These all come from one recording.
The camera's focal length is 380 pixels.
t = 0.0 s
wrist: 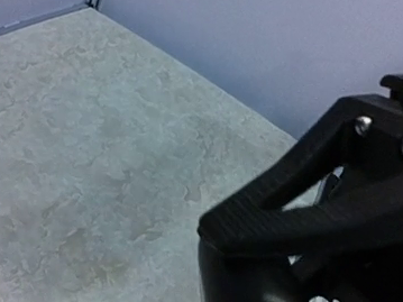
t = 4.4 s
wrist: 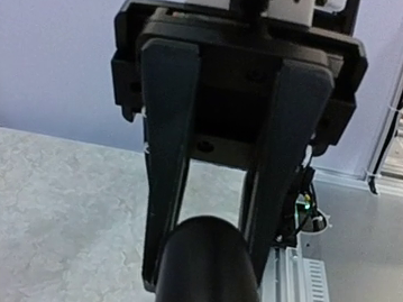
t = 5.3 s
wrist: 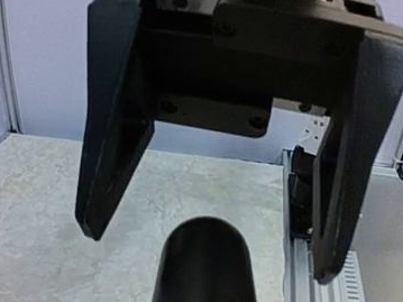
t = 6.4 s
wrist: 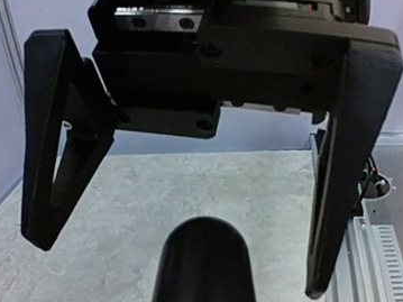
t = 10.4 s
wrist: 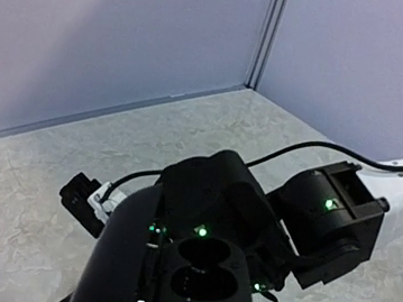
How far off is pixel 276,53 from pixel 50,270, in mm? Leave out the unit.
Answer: 835
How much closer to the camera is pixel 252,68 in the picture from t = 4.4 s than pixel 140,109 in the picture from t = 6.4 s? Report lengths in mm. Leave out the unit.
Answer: 40
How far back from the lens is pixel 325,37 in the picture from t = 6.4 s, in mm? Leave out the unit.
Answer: 117
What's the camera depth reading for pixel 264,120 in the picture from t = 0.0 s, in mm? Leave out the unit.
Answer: 843
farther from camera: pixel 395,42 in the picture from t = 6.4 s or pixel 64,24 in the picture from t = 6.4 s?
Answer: pixel 64,24 in the picture from t = 6.4 s
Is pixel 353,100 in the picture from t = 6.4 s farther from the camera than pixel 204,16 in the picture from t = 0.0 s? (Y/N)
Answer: N.
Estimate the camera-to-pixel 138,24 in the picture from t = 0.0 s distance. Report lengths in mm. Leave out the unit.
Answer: 953
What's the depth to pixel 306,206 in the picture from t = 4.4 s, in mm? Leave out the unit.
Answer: 753
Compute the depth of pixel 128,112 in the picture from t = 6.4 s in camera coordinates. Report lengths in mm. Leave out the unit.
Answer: 177
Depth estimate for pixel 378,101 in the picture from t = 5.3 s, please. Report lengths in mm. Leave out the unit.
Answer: 108
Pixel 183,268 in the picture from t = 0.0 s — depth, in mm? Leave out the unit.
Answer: 493
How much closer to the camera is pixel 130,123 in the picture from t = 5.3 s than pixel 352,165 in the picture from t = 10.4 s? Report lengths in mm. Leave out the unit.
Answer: 150
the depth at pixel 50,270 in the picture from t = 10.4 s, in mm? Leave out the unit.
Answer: 403
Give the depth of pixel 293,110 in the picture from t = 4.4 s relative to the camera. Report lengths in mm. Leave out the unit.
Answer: 122
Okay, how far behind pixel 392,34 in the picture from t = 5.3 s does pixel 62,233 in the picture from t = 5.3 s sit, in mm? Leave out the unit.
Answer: 504
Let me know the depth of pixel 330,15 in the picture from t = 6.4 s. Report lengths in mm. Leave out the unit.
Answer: 122
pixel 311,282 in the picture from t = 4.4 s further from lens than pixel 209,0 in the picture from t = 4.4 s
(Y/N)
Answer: Y.
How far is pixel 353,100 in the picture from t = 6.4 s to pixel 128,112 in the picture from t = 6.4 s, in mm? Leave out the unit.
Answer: 106
